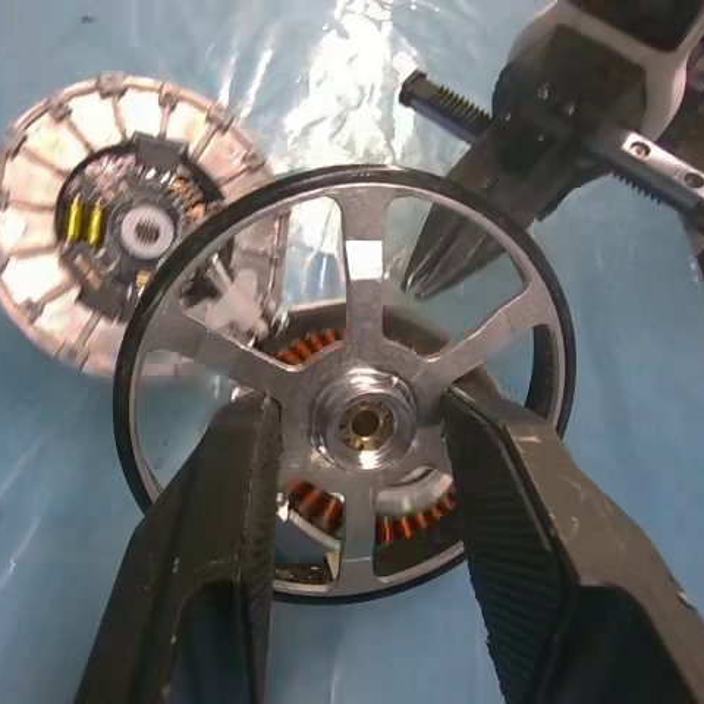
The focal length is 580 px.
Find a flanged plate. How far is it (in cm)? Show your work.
Pixel: (109, 172)
Endpoints: (8, 314), (189, 92)
Apparent span = sqrt((189 - 8)^2 + (314 - 92)^2) = 286 px
Actual span ≈ 8.8 cm
Depth = focal length * actual span / apparent span = 580 * 8.8 / 286 = 17.8 cm
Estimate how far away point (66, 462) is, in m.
0.18
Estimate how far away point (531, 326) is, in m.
0.10
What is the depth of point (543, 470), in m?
0.07
